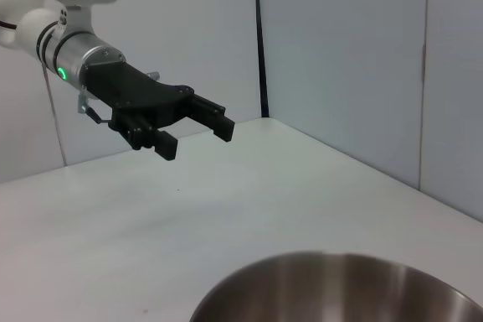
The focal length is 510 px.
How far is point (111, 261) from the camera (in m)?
0.62
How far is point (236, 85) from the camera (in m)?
1.02
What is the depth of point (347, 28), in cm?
76.7
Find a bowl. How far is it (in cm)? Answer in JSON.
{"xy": [341, 288], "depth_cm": 43.9}
